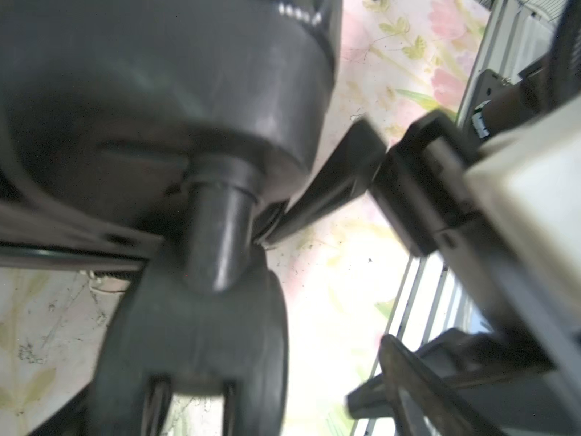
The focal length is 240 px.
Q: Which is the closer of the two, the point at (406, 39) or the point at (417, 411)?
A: Looking at the point at (406, 39) and the point at (417, 411), what sits nearer the lens is the point at (417, 411).
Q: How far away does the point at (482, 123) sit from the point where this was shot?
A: The point at (482, 123) has a depth from the camera of 14.3 inches.
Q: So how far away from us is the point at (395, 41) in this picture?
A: The point at (395, 41) appears at a camera distance of 15.1 inches.
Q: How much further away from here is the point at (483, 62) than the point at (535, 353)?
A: The difference in camera distance, the point at (483, 62) minus the point at (535, 353), is 12.7 inches.
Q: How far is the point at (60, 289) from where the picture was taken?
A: The camera sees the point at (60, 289) at a depth of 7.9 inches.
